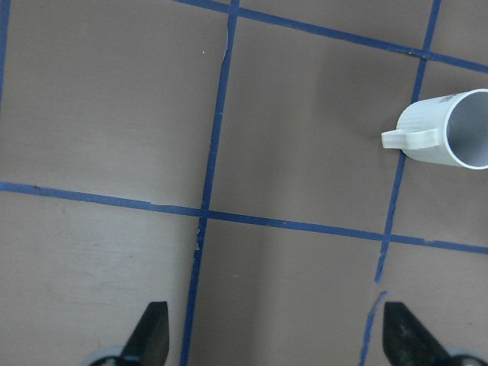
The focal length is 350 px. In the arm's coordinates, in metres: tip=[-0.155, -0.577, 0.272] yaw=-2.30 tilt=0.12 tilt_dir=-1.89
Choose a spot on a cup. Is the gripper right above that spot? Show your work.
Cup: at (443, 130)
Spot straight below the gripper: (233, 216)
Gap right in the picture ≈ 0.206 m
Gap up in the picture ≈ 0.095 m
Picture right, in the arm's axes = (cos(yaw), sin(yaw)) = (cos(-2.30), sin(-2.30)) = (-0.666, -0.746)
Picture up, in the arm's axes = (-sin(yaw), cos(yaw)) = (0.746, -0.666)
Move = gap right × picture right + gap up × picture up = 0.206 × (-0.666, -0.746) + 0.095 × (0.746, -0.666) = (-0.066, -0.217) m
New position = tip + move = (-0.155, -0.577) + (-0.066, -0.217) = (-0.221, -0.794) m
Distance to move = √((-0.066)² + (-0.217)²) = 0.227 m
Lined up (within 0.02 m)? 0.227 ≥ 0.02, so no
